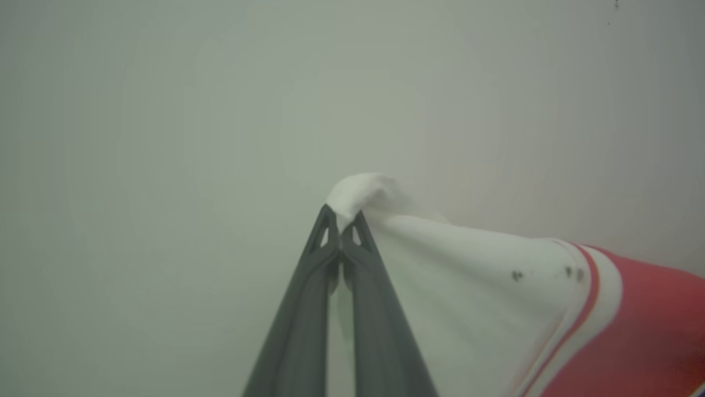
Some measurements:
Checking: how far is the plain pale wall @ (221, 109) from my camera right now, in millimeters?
The plain pale wall @ (221, 109) is at a depth of 295 mm.

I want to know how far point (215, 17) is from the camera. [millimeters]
Relative to the camera, point (215, 17) sits at a depth of 275 mm.

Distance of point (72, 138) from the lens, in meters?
The camera is separated from point (72, 138) by 0.274 m.

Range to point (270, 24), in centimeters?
Along the camera's viewing axis, point (270, 24) is 28.7 cm out.

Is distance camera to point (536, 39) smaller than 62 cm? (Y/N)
Y

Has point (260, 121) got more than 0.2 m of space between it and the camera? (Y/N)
Y

